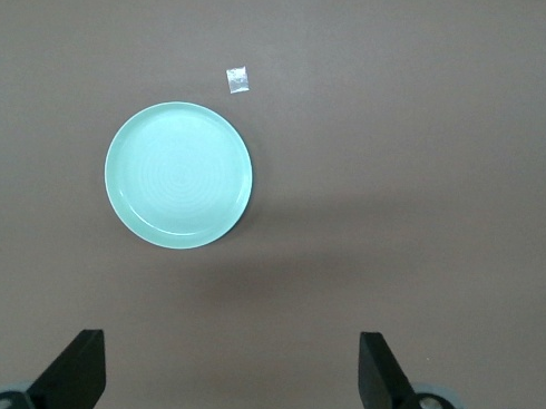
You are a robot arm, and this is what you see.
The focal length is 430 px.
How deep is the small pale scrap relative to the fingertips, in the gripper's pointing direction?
15.3 inches
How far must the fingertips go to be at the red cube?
not in this picture
